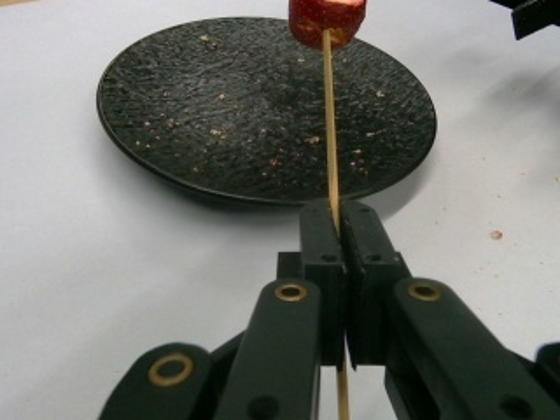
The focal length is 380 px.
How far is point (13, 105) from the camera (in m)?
0.237
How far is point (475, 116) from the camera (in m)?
0.289
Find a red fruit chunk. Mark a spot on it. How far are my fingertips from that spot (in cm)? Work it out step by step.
Where the fingertips would meet: at (326, 235), depth ~ 11.4 cm
Red fruit chunk: at (305, 21), depth ~ 16.4 cm
Forward = object depth - fingertip depth = 16.4 - 11.4 = 5.0 cm
Right of the fingertips ~ -0.5 cm
Down from the fingertips ~ -8.9 cm
Total distance = sqrt(forward**2 + right**2 + down**2) = sqrt(5.0**2 + (-0.5)**2 + (-8.9)**2) = 10.2 cm
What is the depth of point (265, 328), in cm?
6.2
